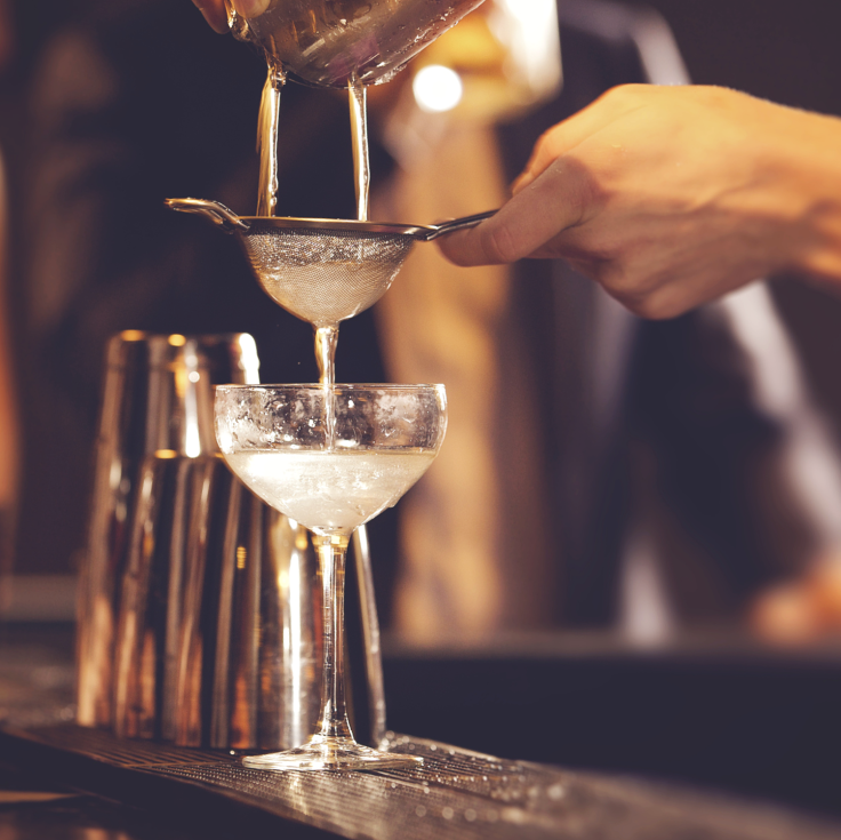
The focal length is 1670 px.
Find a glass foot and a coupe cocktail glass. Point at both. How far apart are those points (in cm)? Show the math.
Glass foot: pixel (331, 758), depth ≈ 65.8 cm
Coupe cocktail glass: pixel (331, 498), depth ≈ 68.1 cm
Offset in the image plane ≈ 10.1 cm
Depth offset = 68.1 - 65.8 = 2.3 cm
Distance = sqrt(offset in the image plane^2 + depth offset^2) = sqrt(10.1^2 + 2.3^2) = 10.4 cm
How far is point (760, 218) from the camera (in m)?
0.831
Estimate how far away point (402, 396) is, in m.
0.683
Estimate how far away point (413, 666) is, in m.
0.941
